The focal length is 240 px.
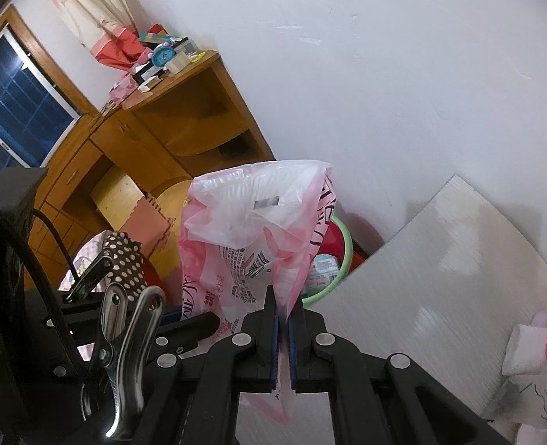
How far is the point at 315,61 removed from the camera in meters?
0.323

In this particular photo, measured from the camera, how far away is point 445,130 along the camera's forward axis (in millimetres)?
204

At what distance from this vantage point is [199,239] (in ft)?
0.460

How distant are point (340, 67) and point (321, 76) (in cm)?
6.3

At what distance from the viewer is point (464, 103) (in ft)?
0.511

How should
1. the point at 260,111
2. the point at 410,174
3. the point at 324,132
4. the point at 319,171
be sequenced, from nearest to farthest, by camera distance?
1. the point at 319,171
2. the point at 410,174
3. the point at 324,132
4. the point at 260,111

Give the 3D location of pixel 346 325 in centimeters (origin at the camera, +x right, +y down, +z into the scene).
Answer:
(6.6, 9.4, 19.8)

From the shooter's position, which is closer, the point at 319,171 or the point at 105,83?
the point at 319,171

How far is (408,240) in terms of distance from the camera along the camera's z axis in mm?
211

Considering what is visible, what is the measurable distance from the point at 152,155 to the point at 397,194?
1.521m

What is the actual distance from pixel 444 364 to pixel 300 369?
0.583 feet

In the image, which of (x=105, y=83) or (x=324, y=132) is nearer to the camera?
(x=324, y=132)

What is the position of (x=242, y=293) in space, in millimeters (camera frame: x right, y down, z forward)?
(-18, 39, 128)

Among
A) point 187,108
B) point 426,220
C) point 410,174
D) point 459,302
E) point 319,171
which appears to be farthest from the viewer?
point 187,108

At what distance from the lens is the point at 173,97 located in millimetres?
1022

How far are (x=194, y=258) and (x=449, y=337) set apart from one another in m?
0.221

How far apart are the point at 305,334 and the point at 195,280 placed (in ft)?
0.282

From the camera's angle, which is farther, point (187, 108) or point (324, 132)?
point (187, 108)

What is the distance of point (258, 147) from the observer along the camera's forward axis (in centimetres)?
108.4

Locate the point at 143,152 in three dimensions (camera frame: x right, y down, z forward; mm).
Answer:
(-870, -463, 1378)

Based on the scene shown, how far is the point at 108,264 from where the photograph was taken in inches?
4.31

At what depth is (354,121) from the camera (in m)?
0.366

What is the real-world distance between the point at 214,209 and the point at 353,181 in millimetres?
481
